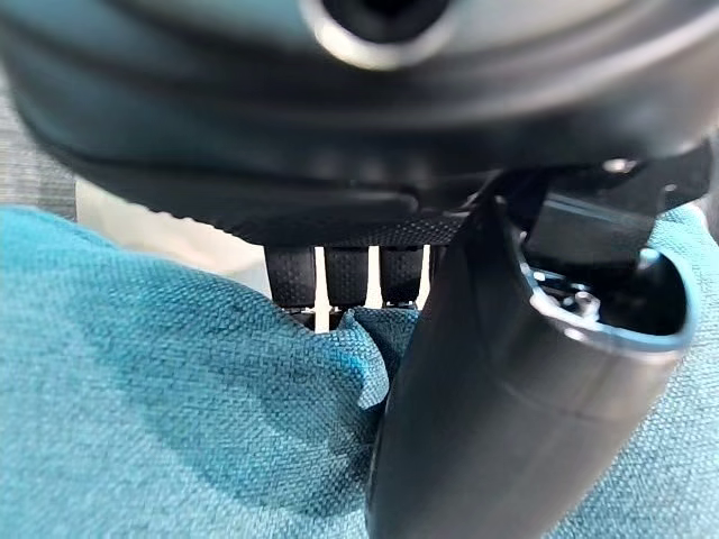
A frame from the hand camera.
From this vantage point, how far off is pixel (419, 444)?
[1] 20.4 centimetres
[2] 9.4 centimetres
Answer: 2
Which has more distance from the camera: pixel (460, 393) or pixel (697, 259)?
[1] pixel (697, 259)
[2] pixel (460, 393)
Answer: 1
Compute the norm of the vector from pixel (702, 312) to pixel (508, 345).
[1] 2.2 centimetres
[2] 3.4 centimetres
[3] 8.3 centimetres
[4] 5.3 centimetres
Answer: 3
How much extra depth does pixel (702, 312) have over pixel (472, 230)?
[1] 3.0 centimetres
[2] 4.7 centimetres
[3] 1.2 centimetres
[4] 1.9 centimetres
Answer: 1
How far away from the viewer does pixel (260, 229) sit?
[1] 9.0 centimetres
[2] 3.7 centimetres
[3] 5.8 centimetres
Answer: 1
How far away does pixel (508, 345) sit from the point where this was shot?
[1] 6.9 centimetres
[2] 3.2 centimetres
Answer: 1
